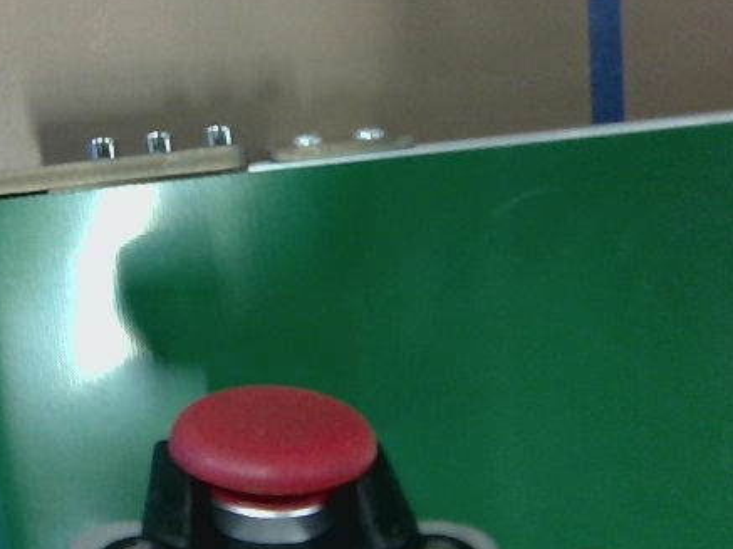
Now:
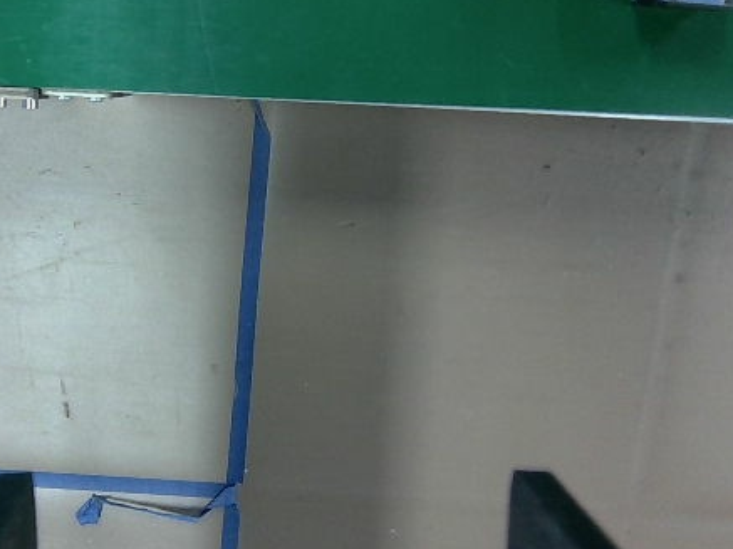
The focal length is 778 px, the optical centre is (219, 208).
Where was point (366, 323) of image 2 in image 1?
out of view
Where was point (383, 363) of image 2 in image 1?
out of view
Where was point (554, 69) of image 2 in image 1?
out of view
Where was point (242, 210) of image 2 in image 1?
out of view
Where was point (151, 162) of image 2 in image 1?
out of view
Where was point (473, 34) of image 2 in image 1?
out of view
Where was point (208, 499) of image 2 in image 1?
out of view
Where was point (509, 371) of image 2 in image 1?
out of view
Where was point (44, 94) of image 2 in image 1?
out of view
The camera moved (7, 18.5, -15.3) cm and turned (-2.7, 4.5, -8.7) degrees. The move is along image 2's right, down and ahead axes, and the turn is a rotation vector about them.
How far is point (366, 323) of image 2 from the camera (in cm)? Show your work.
Same point in image 1: out of view, so can't triangulate
Estimated depth ≈ 45.0 cm
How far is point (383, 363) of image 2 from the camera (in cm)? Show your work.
Same point in image 1: out of view, so can't triangulate
Estimated depth ≈ 45.4 cm
